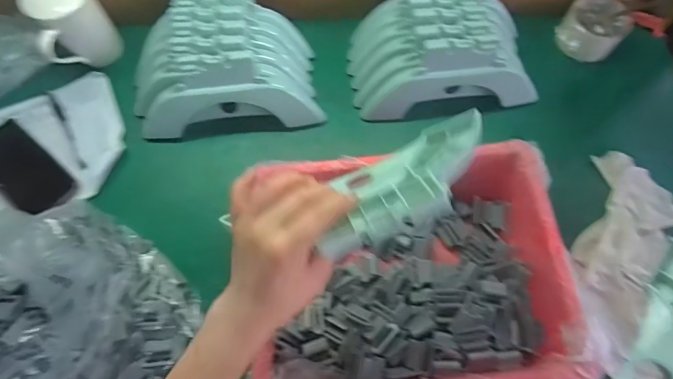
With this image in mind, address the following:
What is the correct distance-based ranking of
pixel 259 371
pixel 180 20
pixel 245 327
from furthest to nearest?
pixel 180 20
pixel 259 371
pixel 245 327

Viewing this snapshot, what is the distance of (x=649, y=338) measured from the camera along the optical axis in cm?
35.4

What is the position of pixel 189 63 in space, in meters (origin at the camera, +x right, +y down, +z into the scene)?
(-0.186, -0.160, 0.540)

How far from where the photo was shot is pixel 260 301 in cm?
31.1

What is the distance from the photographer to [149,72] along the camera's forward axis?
1.962 feet

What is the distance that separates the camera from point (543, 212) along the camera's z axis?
48.4cm

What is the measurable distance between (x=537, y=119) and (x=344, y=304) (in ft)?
1.265

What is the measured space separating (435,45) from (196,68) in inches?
12.04

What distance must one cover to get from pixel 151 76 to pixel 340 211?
0.419 m

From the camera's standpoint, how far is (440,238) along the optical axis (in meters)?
0.548

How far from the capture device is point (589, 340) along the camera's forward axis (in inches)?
16.91

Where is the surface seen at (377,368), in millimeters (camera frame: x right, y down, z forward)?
(45, 193, 469)

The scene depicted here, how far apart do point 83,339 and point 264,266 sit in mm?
306

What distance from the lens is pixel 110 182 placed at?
0.599 m

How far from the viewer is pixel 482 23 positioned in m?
0.546

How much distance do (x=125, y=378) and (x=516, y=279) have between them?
46.2cm

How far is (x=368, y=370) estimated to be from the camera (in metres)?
0.461

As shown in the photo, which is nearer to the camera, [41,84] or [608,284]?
[608,284]

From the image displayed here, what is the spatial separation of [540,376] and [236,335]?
31.7cm

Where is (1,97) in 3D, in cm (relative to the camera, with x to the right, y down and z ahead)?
(-49.0, -13.5, 63.4)

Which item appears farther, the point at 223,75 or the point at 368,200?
the point at 223,75

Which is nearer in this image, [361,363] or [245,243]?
[245,243]

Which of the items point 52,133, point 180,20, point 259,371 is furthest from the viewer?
point 52,133
